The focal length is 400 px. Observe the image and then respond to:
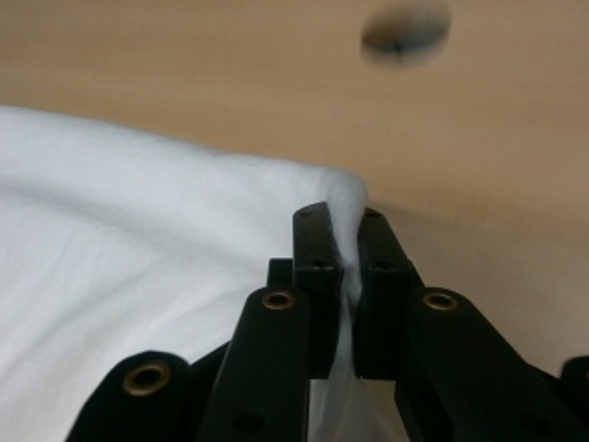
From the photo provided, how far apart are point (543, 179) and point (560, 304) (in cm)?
4.6

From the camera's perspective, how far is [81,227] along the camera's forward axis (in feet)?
0.619

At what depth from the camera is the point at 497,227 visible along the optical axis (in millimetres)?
139

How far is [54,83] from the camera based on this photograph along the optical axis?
0.947 ft

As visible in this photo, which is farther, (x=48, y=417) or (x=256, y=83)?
(x=256, y=83)

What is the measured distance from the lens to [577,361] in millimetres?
60

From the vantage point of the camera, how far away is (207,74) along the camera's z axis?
236 mm

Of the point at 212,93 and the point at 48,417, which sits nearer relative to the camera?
the point at 48,417

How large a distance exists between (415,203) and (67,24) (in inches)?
13.10

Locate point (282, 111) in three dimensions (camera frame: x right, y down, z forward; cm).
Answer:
(-0.6, -5.5, 20.1)

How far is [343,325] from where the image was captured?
8.6cm

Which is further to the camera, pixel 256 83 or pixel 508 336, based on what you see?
pixel 256 83

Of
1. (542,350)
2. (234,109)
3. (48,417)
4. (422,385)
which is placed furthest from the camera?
(234,109)

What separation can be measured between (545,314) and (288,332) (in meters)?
0.097

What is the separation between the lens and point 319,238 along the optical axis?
91mm

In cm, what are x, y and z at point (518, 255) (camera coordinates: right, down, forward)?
(7.5, 1.1, 13.3)

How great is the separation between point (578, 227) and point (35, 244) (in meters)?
0.231

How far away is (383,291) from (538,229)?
0.287 ft

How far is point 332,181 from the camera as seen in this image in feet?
0.417

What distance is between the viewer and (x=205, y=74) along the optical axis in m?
0.236

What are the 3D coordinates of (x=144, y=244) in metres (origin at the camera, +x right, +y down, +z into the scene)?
(-0.065, 0.010, 0.173)

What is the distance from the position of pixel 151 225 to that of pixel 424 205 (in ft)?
0.376

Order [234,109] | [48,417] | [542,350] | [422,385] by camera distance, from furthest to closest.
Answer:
[234,109]
[48,417]
[542,350]
[422,385]
